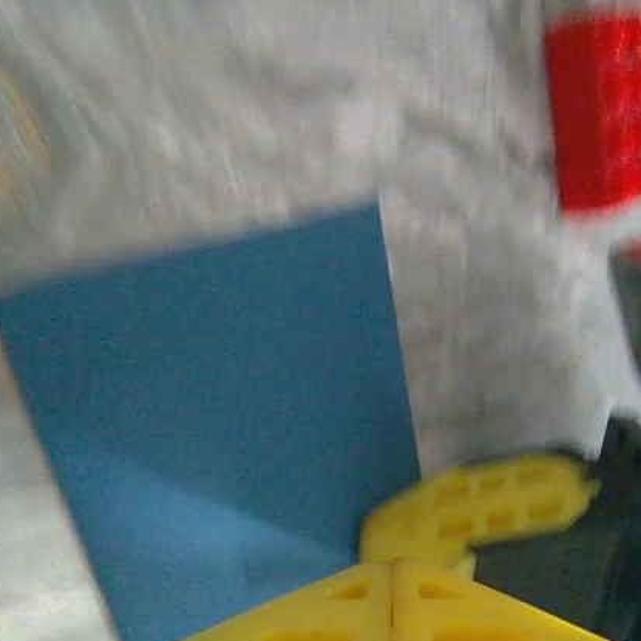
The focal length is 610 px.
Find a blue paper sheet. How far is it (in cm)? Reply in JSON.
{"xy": [215, 390], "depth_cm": 13.9}
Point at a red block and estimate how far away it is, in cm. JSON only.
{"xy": [600, 74], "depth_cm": 19.2}
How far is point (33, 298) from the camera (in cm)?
11.1
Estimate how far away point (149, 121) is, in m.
0.12
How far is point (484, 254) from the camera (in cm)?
19.6
